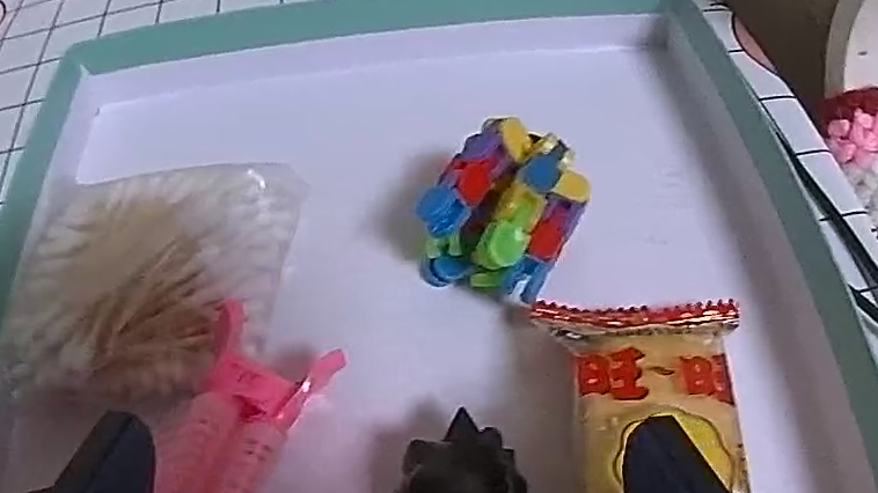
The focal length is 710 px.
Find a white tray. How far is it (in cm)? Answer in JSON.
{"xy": [366, 92], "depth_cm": 25.1}
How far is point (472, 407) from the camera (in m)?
0.175
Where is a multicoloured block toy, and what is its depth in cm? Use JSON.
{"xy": [507, 200], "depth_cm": 17.3}
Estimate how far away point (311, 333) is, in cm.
19.3
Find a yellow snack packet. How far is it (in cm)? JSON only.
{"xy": [643, 362], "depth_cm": 14.9}
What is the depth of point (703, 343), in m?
0.154
